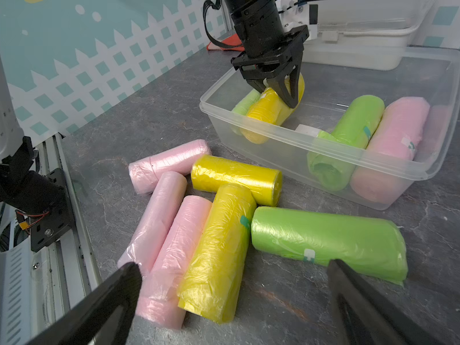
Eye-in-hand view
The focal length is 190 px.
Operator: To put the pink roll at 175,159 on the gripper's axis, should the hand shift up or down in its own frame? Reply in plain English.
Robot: To aim directly at the pink roll at 175,159, the end effector must shift, in its own frame, down.
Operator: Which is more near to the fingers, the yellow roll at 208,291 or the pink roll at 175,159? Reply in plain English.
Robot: Comparing distances from the fingertips to the yellow roll at 208,291 and to the pink roll at 175,159, the shorter one belongs to the yellow roll.
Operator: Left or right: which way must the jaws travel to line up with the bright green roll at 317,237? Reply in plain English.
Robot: To line up with the bright green roll at 317,237, the gripper must shift right.
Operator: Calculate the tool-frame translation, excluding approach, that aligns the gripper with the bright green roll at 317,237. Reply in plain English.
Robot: The in-plane displacement from the gripper axis to the bright green roll at 317,237 amounts to 86 millimetres to the right and 60 millimetres down.
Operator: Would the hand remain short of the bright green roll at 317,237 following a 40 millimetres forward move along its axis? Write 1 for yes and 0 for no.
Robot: 1
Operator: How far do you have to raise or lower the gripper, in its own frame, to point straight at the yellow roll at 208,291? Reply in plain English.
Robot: The up/down move of the end effector in its own frame that lines it up with the yellow roll at 208,291 is 90 millimetres down.
